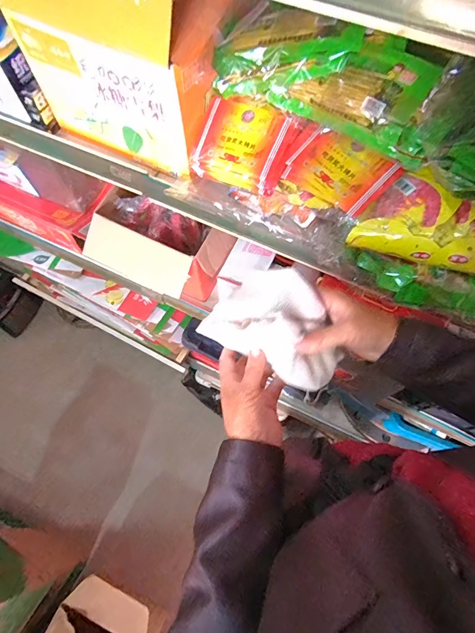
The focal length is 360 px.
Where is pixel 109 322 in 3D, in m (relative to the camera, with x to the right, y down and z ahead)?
(-0.413, 0.020, 1.156)

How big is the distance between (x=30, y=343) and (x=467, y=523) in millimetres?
1373

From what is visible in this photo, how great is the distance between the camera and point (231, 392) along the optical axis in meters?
0.367

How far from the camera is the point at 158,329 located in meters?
1.057

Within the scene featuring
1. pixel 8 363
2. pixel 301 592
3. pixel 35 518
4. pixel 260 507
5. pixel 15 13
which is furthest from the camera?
pixel 8 363

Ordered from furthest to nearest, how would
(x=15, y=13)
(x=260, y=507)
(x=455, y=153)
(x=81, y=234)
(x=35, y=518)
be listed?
(x=35, y=518) > (x=81, y=234) > (x=15, y=13) > (x=455, y=153) > (x=260, y=507)

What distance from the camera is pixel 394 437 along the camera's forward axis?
1.055m

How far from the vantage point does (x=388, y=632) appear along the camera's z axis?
175 millimetres

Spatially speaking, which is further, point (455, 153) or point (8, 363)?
point (8, 363)

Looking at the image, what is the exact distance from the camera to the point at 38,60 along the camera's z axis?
58.1 centimetres

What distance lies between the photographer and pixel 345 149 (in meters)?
0.521

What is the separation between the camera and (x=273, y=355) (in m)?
0.370

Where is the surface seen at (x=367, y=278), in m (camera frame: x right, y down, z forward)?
(0.206, -0.061, 0.568)

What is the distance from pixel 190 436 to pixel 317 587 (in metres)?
0.979

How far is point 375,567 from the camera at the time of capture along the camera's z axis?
0.686 ft

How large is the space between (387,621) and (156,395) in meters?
1.193

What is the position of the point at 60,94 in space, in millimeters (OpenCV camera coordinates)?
(-312, -392, 631)

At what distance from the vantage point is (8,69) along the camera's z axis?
617 mm

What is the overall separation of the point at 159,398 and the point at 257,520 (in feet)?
3.337

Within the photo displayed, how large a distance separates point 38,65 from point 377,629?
81.3cm

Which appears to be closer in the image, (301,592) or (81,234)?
(301,592)

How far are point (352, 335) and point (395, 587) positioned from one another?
19.8 centimetres

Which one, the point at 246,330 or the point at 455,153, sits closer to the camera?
the point at 246,330
